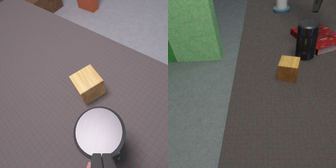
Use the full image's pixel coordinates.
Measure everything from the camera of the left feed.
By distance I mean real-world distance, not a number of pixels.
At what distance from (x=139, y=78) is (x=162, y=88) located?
0.185 feet

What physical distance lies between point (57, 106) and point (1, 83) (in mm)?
212

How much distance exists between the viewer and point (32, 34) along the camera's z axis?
52.9 cm

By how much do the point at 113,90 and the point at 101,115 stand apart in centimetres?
16.0

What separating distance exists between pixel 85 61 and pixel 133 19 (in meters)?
1.332

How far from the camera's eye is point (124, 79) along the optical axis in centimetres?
33.6

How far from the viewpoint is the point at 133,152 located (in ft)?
0.821

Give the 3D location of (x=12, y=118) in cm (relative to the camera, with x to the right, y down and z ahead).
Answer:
(-17.8, 8.5, 35.1)

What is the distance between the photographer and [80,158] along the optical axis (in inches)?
10.51

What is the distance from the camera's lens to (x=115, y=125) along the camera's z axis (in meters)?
0.166

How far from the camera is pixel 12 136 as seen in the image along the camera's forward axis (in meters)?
0.325

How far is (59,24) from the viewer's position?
0.525m

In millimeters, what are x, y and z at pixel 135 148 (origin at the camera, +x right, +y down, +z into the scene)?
(98, 121, 253)

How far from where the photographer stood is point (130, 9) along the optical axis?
1538 millimetres

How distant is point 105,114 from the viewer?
0.176m

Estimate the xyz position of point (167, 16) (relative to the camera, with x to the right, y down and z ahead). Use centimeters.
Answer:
(84.7, -68.7, 135.1)

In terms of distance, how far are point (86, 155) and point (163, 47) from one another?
128.3 cm
